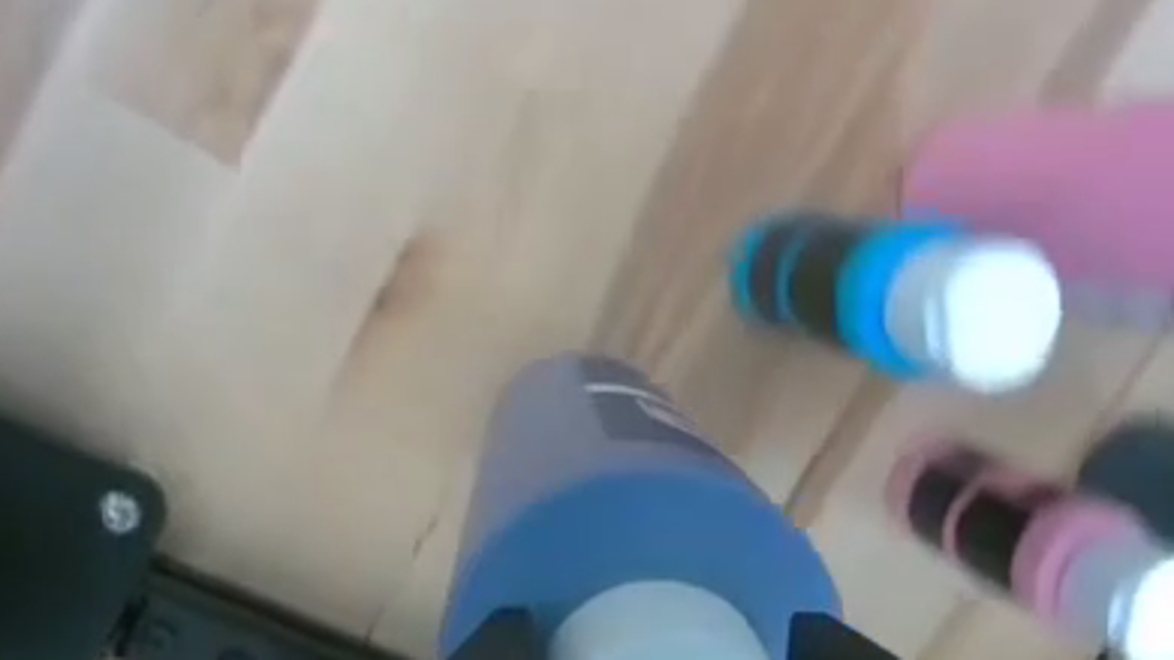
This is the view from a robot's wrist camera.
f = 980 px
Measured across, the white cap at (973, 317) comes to 0.032 meters.
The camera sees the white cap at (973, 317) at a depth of 0.185 meters.
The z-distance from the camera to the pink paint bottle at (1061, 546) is 0.233 meters.
